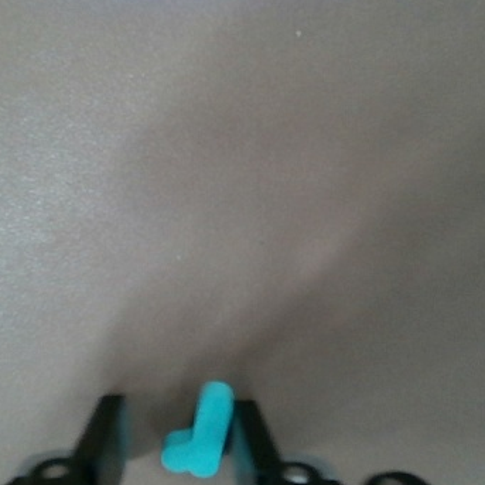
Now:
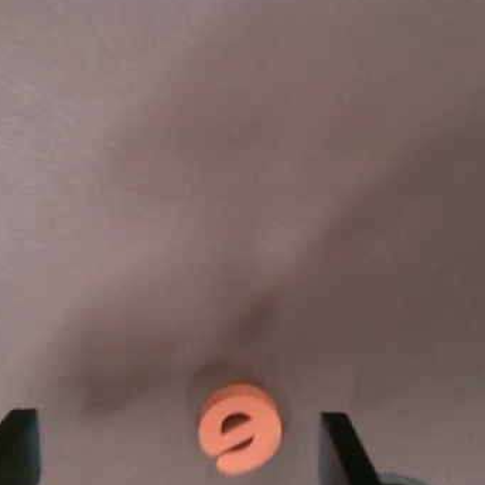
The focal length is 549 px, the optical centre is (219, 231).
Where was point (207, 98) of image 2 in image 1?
[284, 205]
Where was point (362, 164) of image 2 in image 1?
[457, 268]
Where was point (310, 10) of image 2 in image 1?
[394, 107]
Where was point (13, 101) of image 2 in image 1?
[81, 215]
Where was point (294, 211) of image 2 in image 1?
[382, 320]
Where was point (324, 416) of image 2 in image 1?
on the gripper
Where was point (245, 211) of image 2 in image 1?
[328, 321]
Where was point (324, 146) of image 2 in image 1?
[413, 250]
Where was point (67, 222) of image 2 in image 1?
[139, 337]
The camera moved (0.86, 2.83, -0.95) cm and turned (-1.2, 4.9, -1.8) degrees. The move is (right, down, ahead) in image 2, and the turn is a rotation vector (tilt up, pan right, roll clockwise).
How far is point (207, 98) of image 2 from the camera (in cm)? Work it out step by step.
Same point in image 1: (284, 205)
Lens distortion: small
Corrected for the turn = (284, 205) rotated by (1.2, -4.9, 1.8) degrees = (238, 195)
Shift in y = 195 - 98 = 97 px
Pixels from centre = 195 - 231 = -36 px
Depth = (focal length * move down - pixels from centre * move ahead) / shift = (549 * 2.83 - (-36) * (-0.95)) / 97 = (1553.67 - 34.2) / 97 = 1519.47 / 97 = 15.7 cm
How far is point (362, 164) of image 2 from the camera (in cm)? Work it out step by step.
Same point in image 1: (457, 268)
Lens distortion: small
Corrected for the turn = (457, 268) rotated by (1.2, -4.9, 1.8) degrees = (402, 262)
Shift in y = 262 - 164 = 98 px
Pixels from centre = 262 - 231 = 31 px
Depth = (focal length * move down - pixels from centre * move ahead) / shift = (549 * 2.83 - 31 * (-0.95)) / 98 = (1553.67 - (-29.45)) / 98 = 1583.12 / 98 = 16.2 cm
